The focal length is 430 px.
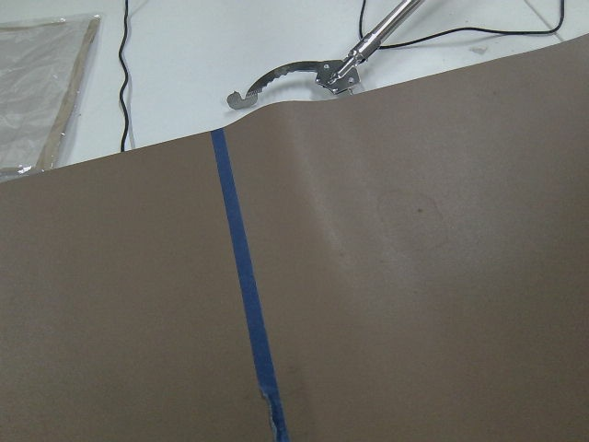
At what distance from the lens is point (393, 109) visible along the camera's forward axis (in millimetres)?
332

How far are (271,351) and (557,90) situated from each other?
28.8cm

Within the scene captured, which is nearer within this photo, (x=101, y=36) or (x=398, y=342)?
(x=398, y=342)

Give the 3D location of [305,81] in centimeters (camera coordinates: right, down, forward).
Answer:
(1.2, -16.6, 50.2)

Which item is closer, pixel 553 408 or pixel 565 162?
pixel 553 408

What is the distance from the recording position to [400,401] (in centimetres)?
22.8

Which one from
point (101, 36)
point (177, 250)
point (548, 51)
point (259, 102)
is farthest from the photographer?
point (101, 36)

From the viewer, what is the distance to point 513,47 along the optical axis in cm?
51.0

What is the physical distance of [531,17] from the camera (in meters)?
0.53

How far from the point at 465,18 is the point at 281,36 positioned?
0.23m

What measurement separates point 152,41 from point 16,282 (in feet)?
1.32

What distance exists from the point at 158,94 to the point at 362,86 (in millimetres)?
243

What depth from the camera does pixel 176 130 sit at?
0.49 m

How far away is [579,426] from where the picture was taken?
0.21 meters

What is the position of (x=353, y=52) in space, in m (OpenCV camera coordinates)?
(0.066, -0.192, 0.481)

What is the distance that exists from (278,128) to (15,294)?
0.21 m

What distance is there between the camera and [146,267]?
0.28m

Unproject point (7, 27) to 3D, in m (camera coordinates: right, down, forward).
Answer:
(-0.401, -0.275, 0.594)

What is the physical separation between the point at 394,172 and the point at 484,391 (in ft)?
0.49

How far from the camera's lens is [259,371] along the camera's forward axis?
0.795ft

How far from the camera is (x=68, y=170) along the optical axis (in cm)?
32.9

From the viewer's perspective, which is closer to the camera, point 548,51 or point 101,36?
point 548,51

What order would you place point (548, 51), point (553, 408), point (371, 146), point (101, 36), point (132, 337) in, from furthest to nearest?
point (101, 36)
point (548, 51)
point (371, 146)
point (132, 337)
point (553, 408)
